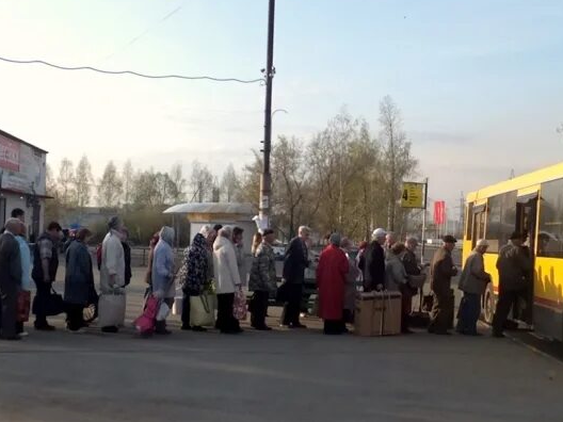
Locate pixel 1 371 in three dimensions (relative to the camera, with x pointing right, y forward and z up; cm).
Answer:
(-340, 1100, -195)

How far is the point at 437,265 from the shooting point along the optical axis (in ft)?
53.1

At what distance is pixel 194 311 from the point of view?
50.5 feet

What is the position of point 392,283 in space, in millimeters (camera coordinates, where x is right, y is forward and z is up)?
(2058, 16104, -1352)

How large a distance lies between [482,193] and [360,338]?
262 inches

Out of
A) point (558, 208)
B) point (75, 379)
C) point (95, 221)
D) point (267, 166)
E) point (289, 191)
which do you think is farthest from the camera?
point (95, 221)

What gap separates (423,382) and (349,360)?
179cm

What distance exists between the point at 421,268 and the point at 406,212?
3575 cm

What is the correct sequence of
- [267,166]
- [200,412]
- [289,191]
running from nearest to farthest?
[200,412]
[267,166]
[289,191]

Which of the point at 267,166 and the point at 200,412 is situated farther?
the point at 267,166

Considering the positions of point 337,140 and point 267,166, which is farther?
point 337,140

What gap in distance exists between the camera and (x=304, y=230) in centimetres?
1641

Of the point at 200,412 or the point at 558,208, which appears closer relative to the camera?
the point at 200,412

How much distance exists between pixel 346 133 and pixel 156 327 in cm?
3717

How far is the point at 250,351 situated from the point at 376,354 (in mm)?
1906

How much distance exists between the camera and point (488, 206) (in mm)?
19406

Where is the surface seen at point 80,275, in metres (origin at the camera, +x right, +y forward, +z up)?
(-3.24, 14.50, -1.04)

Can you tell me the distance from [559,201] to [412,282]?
144 inches

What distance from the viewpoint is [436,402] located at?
9.62 metres

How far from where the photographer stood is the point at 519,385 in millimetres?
10840

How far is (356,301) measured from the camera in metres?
15.7

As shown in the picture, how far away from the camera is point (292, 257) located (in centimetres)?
1614

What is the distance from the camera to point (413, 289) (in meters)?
16.6
